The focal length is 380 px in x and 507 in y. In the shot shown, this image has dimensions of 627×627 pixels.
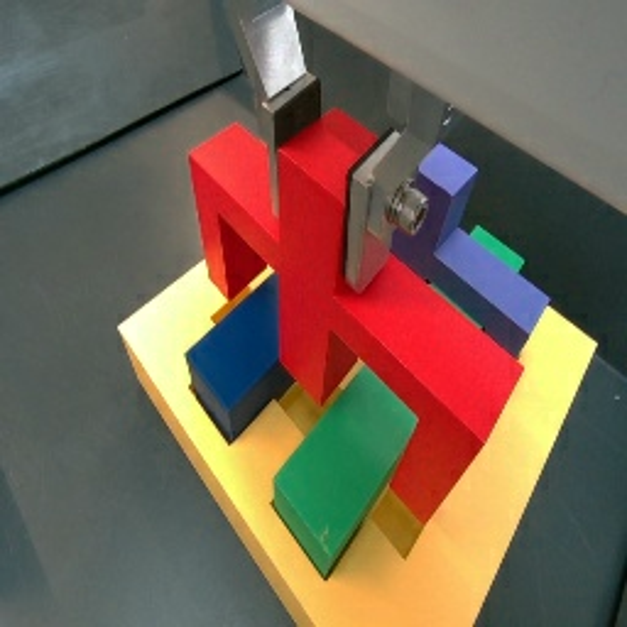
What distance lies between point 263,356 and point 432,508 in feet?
0.33

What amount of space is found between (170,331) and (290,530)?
12.0 centimetres

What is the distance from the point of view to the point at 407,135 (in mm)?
106

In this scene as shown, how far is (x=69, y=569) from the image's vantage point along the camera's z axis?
0.738ft

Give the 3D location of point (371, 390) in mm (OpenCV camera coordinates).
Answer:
(34, 31, 201)

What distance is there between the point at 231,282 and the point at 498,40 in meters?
0.17

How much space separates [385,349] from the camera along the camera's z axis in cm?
13.2

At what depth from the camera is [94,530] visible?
0.24 meters

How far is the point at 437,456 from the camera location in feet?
0.45

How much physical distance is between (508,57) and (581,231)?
1.005 feet

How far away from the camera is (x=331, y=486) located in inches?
6.92

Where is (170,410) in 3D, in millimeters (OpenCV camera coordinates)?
(-80, 43, 224)

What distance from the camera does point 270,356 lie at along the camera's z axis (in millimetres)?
208

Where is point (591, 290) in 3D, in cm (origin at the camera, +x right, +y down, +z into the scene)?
(23.7, -1.4, 31.4)

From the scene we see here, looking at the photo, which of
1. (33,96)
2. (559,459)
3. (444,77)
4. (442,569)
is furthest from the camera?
(33,96)

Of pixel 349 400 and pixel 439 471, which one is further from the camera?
pixel 349 400

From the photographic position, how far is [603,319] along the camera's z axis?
314 millimetres

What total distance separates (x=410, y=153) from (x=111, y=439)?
250 mm

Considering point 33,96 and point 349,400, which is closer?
point 349,400

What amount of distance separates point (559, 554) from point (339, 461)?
0.17 meters

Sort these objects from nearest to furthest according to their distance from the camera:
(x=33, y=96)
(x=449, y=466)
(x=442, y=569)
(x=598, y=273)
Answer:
(x=449, y=466) < (x=442, y=569) < (x=598, y=273) < (x=33, y=96)

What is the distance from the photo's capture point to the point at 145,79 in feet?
1.47

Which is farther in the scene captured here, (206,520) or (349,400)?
(206,520)
